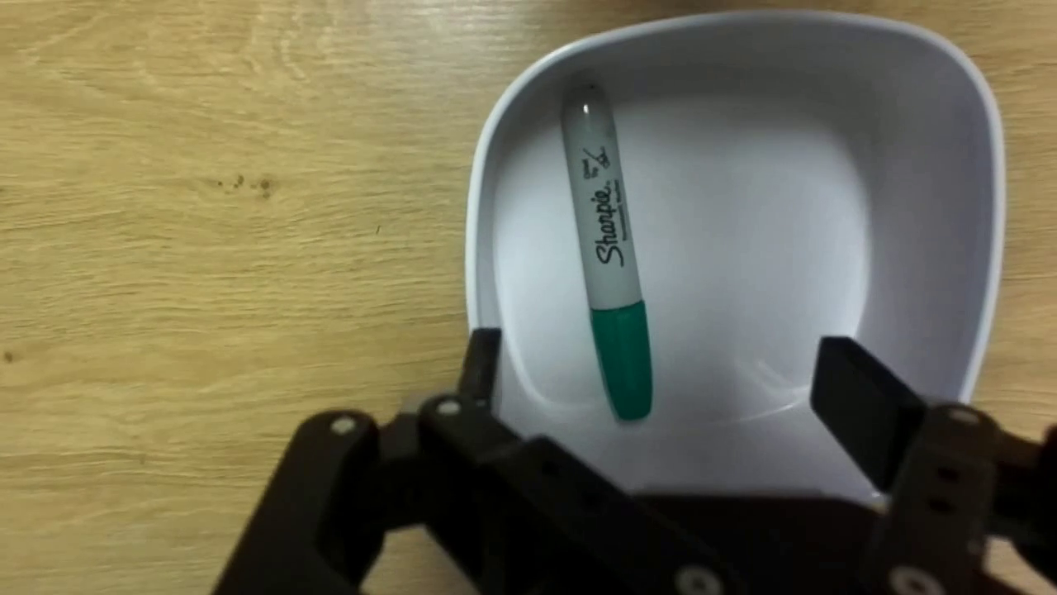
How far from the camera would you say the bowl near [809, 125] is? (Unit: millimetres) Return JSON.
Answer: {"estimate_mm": 250}
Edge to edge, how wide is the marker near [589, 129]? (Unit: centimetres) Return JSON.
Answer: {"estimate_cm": 2.2}
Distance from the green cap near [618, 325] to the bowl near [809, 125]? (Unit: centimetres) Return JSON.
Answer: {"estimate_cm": 11.4}
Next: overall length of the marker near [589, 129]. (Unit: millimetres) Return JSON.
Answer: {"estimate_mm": 147}
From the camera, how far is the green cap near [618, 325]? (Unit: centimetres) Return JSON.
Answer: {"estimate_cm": 26.3}
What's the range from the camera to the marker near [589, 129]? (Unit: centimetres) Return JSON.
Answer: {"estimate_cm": 24.0}
